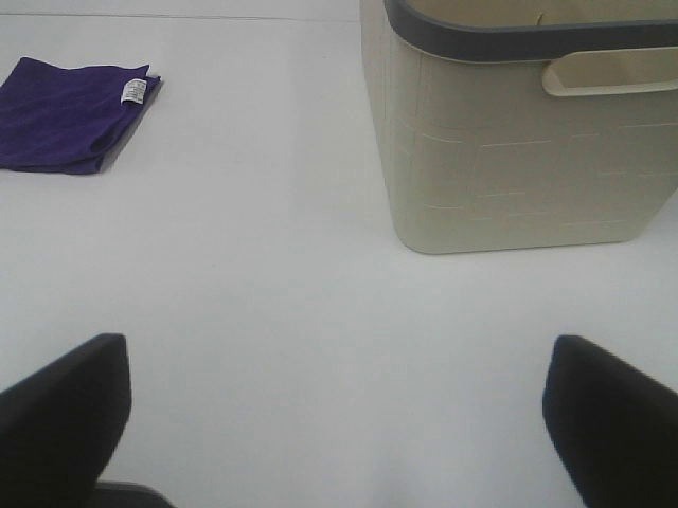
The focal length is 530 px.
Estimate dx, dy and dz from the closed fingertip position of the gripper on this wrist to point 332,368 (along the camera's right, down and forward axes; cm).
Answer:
(-0.5, 6.4, 26.1)

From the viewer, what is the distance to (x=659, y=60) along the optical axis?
307 mm

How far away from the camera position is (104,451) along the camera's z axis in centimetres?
10.7

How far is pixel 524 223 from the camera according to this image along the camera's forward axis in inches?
16.65

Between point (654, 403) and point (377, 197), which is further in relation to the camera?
point (377, 197)

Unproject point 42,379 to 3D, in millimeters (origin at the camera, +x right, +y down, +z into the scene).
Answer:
(-51, 25, 93)

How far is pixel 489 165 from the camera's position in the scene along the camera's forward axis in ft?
1.191

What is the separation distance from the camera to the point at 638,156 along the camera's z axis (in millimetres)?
370

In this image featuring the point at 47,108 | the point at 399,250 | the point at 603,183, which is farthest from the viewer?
the point at 47,108

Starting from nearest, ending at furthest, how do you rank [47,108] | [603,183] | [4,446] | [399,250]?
1. [4,446]
2. [603,183]
3. [399,250]
4. [47,108]

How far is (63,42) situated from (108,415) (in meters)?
0.665

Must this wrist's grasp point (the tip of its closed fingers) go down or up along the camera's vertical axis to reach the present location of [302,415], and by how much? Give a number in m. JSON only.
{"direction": "down", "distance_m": 0.090}

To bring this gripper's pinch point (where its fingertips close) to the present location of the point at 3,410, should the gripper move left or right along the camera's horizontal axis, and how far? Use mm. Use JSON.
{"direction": "left", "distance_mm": 52}

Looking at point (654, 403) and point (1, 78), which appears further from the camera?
point (1, 78)

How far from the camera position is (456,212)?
1.319 feet

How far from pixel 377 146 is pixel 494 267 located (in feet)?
0.564

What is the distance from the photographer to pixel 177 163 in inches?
20.30

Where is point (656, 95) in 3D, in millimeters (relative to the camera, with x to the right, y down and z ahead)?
(191, -85, 323)

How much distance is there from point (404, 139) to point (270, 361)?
185mm

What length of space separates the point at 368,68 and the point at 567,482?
401mm

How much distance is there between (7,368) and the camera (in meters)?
0.376

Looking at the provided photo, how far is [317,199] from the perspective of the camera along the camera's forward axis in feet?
1.605

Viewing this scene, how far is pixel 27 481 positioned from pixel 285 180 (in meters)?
0.433

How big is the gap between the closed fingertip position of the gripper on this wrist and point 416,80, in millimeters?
239

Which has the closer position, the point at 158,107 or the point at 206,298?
the point at 206,298

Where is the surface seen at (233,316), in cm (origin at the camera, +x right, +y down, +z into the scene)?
(-8.1, 6.2, 40.7)

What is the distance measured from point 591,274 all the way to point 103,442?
0.421 metres
